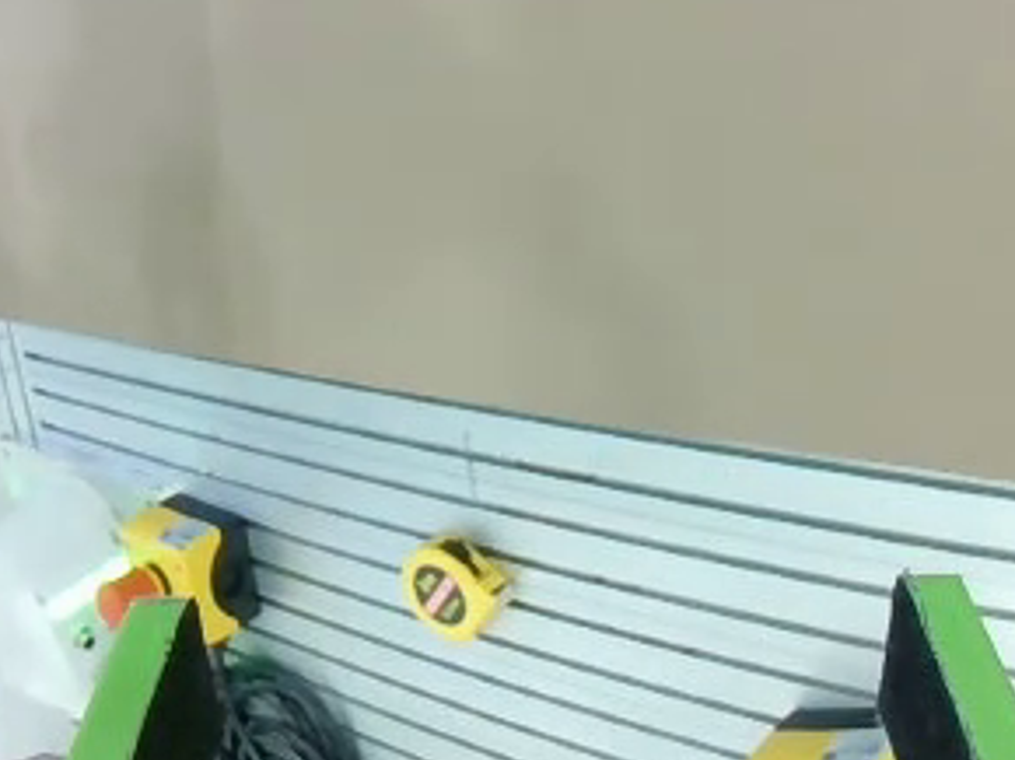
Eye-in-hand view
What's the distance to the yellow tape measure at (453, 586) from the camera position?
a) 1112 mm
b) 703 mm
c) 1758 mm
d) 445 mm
b
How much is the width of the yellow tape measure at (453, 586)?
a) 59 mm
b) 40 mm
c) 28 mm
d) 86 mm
a
